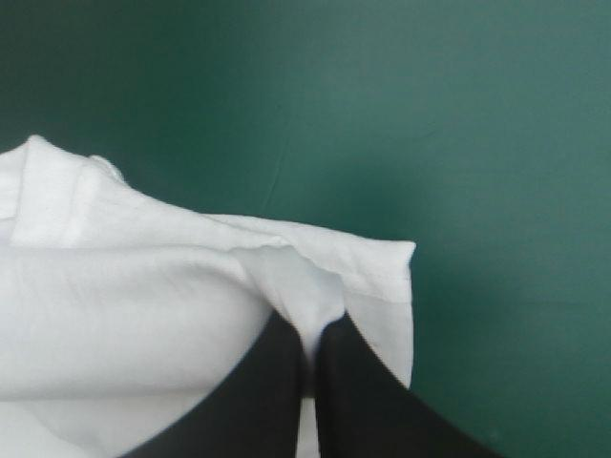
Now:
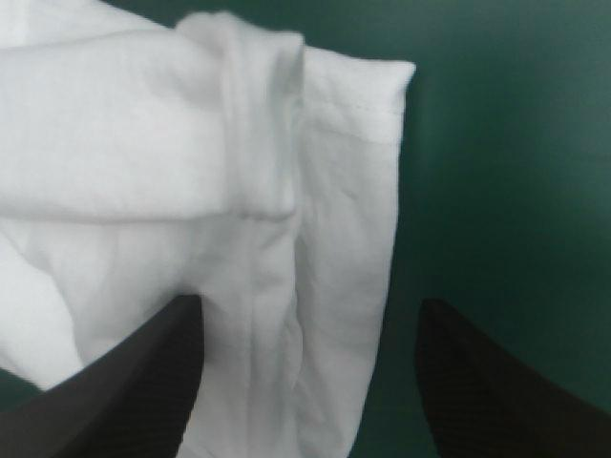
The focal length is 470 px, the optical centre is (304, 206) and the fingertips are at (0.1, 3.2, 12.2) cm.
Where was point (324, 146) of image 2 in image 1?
[349, 305]
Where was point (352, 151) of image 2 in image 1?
[375, 309]
